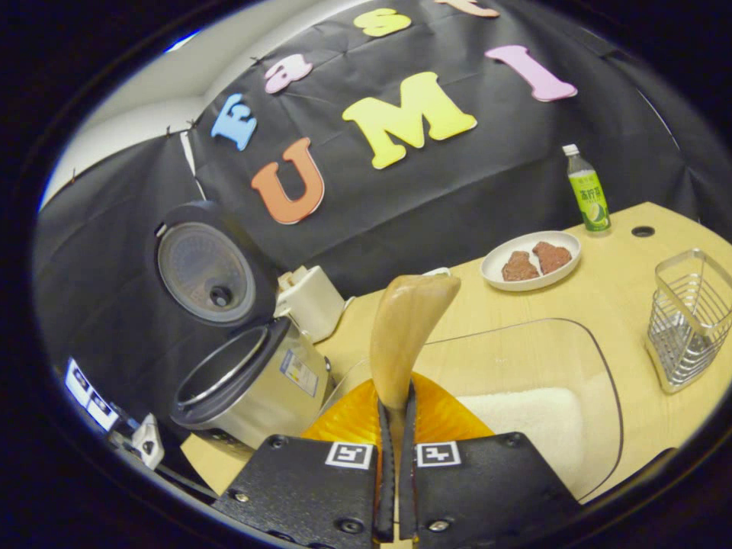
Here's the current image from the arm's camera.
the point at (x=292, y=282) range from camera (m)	0.613
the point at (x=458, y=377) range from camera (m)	0.270
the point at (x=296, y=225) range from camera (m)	0.829
